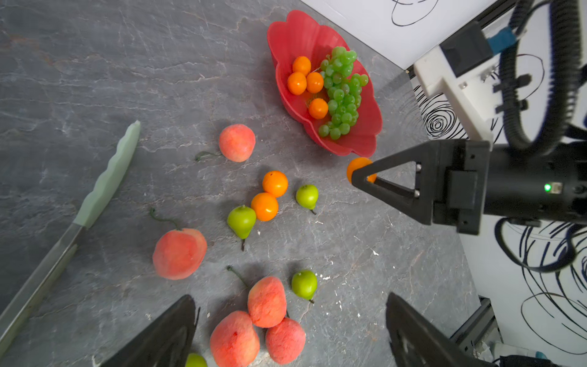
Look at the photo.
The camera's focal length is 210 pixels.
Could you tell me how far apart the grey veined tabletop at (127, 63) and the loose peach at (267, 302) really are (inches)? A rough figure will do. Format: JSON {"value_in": 11}
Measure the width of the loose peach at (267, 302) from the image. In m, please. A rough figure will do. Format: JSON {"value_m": 0.04}
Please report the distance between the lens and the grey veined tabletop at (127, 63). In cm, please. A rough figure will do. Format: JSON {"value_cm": 22}
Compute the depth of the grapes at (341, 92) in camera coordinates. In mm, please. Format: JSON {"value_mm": 365}
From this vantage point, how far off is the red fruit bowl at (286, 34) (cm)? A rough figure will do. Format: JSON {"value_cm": 33}
